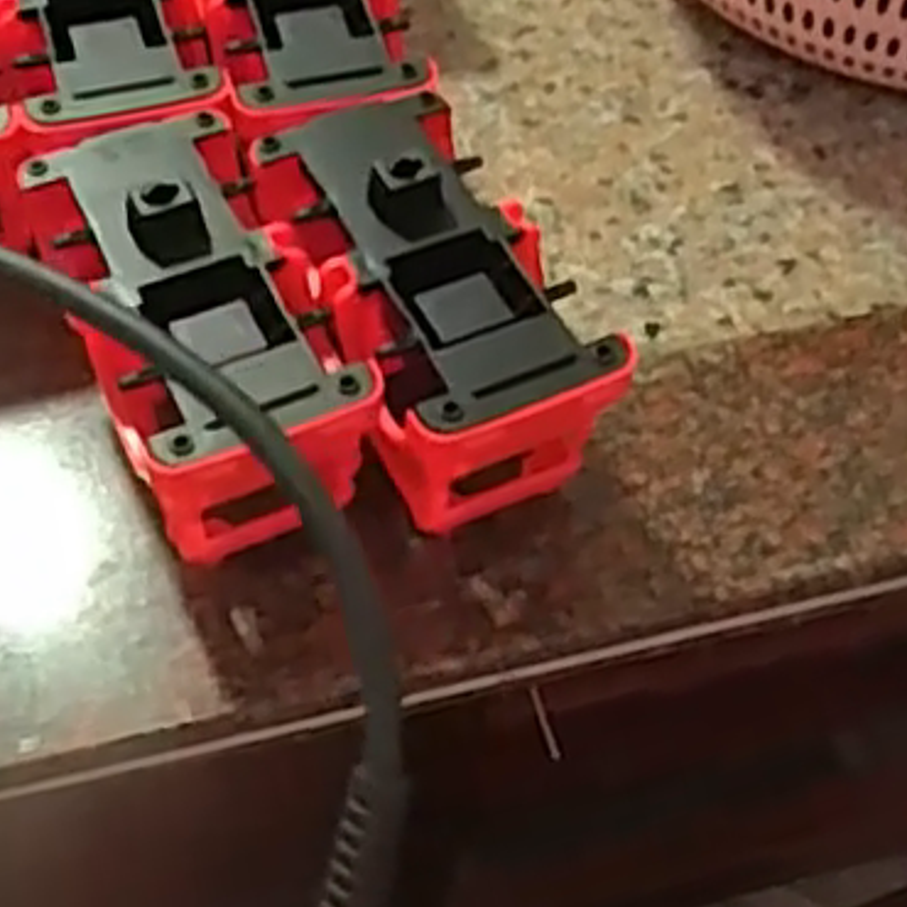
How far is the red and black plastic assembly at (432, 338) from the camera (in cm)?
52.0
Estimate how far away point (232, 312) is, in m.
0.468
